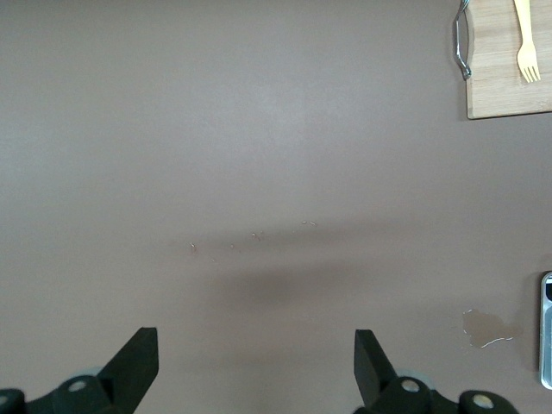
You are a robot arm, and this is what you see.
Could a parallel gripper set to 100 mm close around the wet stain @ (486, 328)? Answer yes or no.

Yes.

